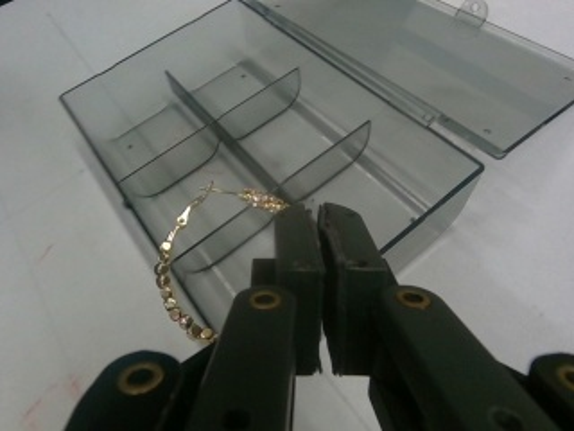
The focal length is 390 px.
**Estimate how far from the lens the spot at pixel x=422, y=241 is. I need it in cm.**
18.2 cm

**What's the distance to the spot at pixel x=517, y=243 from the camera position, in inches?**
7.2 in

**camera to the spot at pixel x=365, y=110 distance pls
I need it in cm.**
20.0 cm

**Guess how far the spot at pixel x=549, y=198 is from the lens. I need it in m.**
0.192 m

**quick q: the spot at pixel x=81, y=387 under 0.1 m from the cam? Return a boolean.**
False

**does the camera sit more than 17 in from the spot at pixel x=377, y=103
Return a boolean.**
False

